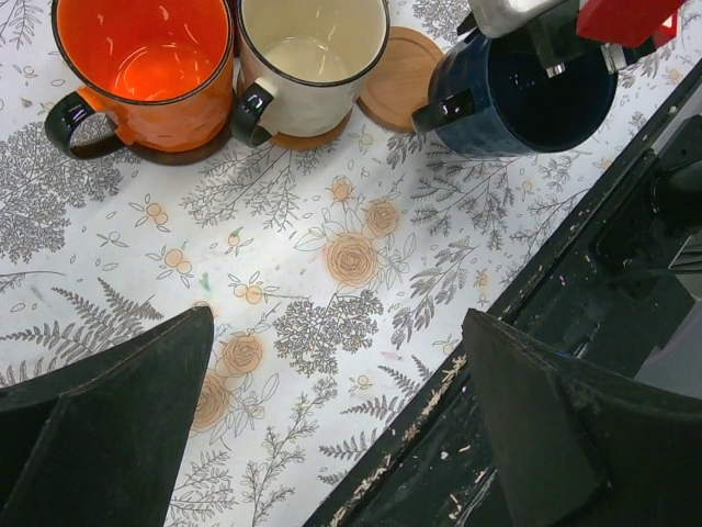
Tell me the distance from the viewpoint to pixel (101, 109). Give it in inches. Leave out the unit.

8.9

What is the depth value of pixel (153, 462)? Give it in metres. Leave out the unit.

0.104

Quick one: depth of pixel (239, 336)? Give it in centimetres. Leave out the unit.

30.3

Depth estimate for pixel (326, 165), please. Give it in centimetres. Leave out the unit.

33.4

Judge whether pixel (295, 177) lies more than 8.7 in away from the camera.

Yes.

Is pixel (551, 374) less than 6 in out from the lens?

Yes.

